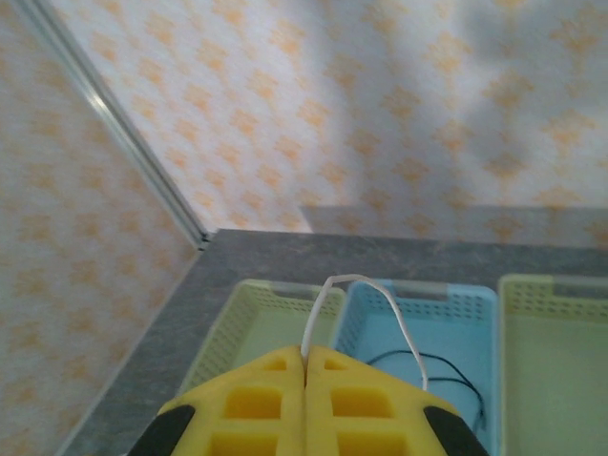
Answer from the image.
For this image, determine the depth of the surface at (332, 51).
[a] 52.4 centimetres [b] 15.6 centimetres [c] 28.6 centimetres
[a] 52.4 centimetres
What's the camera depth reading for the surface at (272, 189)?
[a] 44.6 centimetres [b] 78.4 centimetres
[b] 78.4 centimetres
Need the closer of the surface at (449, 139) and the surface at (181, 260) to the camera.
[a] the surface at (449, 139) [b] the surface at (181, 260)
[a] the surface at (449, 139)
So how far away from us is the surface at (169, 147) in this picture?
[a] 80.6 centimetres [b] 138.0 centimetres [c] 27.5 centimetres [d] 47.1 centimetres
[a] 80.6 centimetres
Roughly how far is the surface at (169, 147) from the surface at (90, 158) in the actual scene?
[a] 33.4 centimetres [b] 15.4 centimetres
[b] 15.4 centimetres
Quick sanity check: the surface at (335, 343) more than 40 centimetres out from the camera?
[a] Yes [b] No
[a] Yes
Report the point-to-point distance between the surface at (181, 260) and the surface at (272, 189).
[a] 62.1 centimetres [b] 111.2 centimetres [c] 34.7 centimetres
[c] 34.7 centimetres
